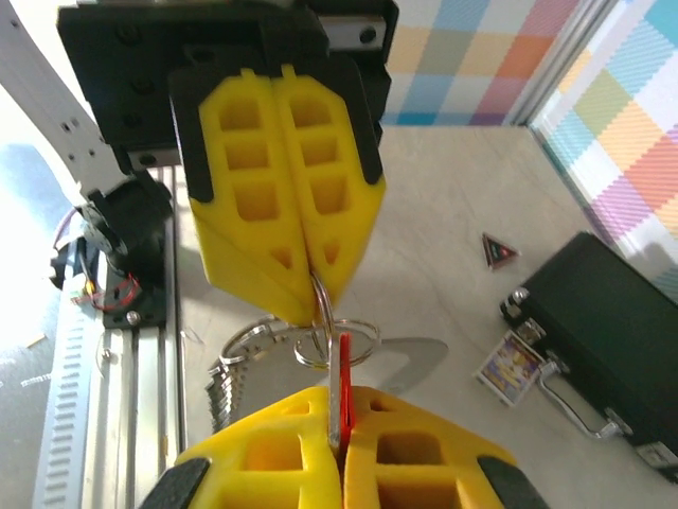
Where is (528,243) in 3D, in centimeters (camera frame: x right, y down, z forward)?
(32.5, -2.1, 69.4)

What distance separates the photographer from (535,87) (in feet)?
2.82

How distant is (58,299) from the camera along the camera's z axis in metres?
0.50

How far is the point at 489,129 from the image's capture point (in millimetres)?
854

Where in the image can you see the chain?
(228, 371)

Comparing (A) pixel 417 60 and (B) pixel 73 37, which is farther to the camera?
(A) pixel 417 60

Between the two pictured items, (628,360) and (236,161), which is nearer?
(236,161)

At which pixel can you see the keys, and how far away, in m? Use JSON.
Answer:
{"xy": [339, 387], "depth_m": 0.075}

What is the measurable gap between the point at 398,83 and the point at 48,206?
619 mm

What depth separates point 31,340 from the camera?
18.44 inches

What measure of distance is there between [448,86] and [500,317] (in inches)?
18.86

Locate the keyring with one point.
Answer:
(334, 345)

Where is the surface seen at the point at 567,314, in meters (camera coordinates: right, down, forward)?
(0.306, 0.077, 0.543)

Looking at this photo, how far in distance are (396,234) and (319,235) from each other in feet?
1.84

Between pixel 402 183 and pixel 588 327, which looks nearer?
pixel 588 327

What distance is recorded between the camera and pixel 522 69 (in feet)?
2.72

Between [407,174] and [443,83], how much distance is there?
22.7 cm

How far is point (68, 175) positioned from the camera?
1.296 ft

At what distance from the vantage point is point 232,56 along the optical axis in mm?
112

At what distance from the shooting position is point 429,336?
56.4 cm
